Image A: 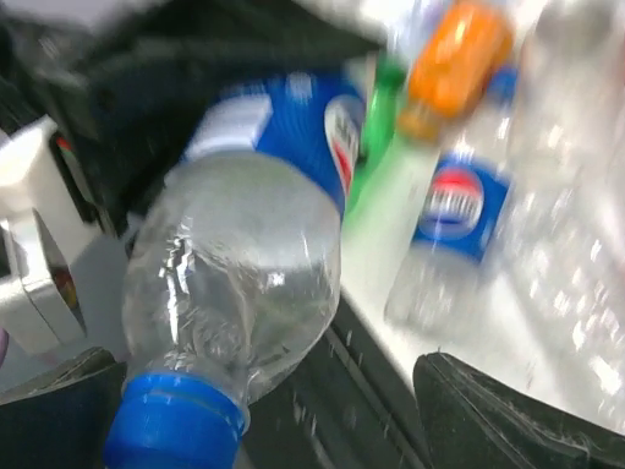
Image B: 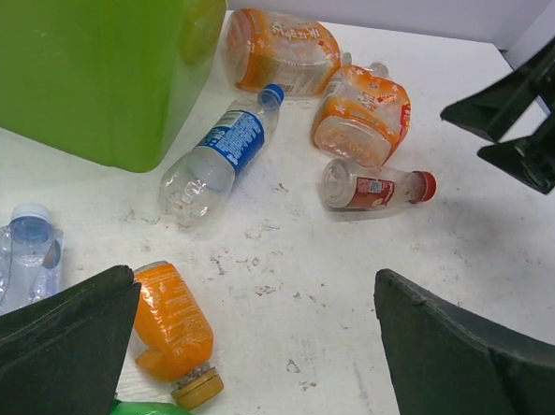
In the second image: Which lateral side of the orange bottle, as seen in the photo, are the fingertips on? right
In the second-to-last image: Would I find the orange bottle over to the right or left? right
